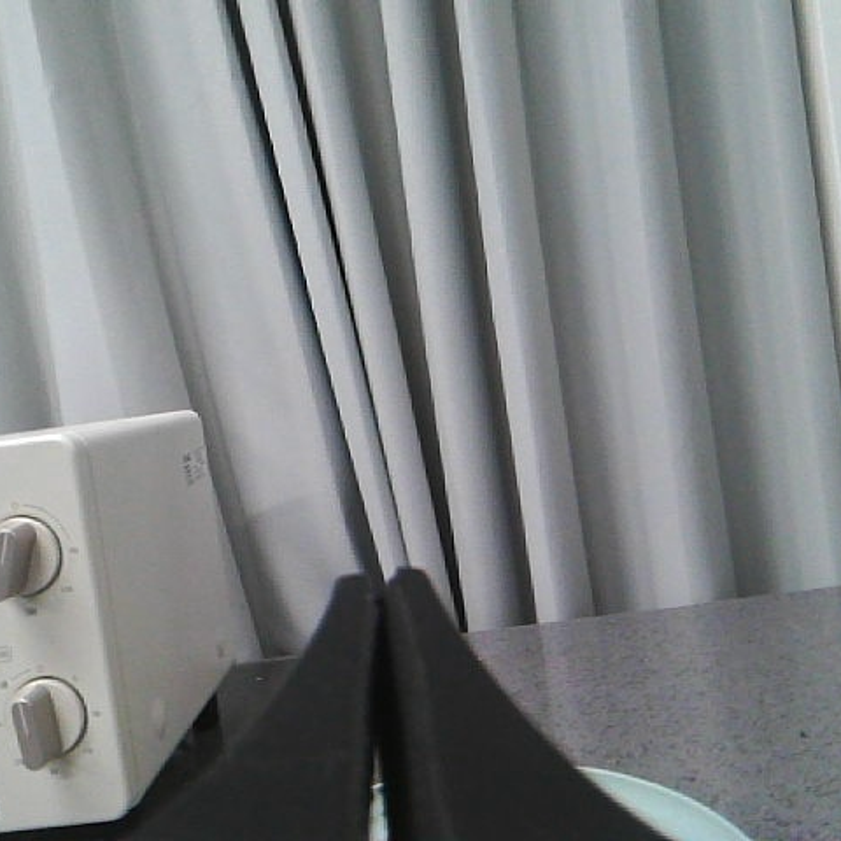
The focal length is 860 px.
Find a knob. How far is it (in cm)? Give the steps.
Pixel: (46, 708)
Opposite edges: (39, 678), (59, 756)
Apparent size = √((59 − 39)² + (756 − 678)²) = 81 px
Real size ≈ 3.6 cm
Depth = focal length × real size / apparent size = 860 × 3.6 / 81 = 38.2 cm
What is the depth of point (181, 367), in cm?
74.2
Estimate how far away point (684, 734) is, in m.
0.459
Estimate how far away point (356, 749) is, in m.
0.073
